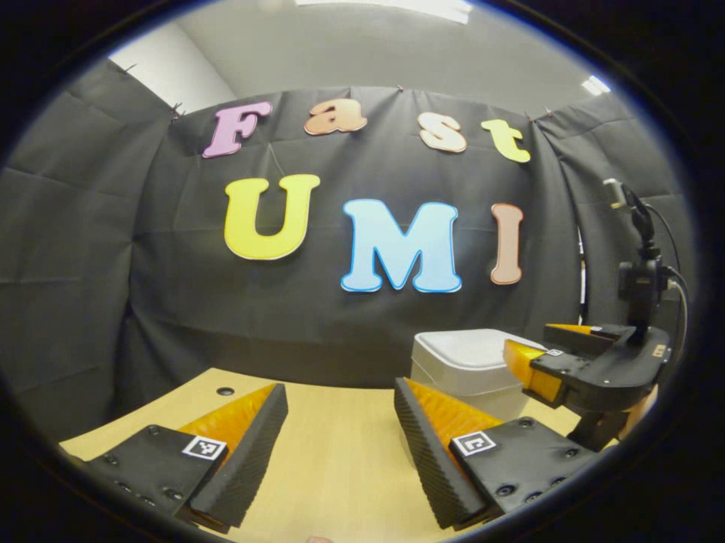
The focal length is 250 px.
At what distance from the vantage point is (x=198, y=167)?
767mm

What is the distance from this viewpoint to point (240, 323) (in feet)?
2.41

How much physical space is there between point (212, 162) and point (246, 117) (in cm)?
33.8

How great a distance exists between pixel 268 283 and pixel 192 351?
1.506ft

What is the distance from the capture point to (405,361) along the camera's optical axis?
30.25 inches

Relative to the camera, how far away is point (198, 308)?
72.3cm

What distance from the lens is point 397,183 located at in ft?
2.65

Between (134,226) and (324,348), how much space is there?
1.05m

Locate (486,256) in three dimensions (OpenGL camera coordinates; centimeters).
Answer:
(46.2, 6.8, -81.2)

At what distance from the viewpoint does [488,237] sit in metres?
0.82

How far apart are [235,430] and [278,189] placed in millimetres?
859

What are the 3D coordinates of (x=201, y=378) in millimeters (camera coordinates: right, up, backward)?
(-543, -419, -616)

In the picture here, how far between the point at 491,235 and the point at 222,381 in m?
1.13

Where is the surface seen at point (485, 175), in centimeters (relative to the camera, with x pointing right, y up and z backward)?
(52.2, 45.0, -83.7)

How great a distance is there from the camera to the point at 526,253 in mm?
835

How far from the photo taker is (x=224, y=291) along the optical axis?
0.73 metres

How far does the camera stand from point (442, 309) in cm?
78.4

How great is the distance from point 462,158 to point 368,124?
409 mm
